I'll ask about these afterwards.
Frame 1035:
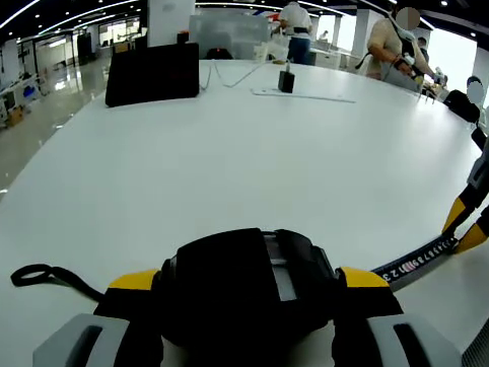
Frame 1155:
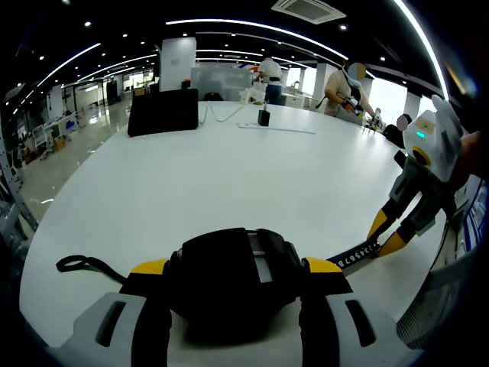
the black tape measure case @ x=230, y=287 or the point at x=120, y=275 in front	The black tape measure case @ x=230, y=287
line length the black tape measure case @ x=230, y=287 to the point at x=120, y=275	0.137 m
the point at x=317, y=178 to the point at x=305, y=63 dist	6.961 m
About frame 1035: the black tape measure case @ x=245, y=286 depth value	0.067 m
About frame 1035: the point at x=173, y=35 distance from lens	4.042 m
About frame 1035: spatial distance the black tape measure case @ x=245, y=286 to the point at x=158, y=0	5.819 m
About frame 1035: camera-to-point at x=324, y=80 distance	0.740 m
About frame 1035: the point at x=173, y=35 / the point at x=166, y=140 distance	5.342 m
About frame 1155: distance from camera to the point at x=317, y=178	0.300 m
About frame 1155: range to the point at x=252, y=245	0.076 m
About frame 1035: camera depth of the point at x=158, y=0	3.373 m
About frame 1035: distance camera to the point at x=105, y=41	3.951 m
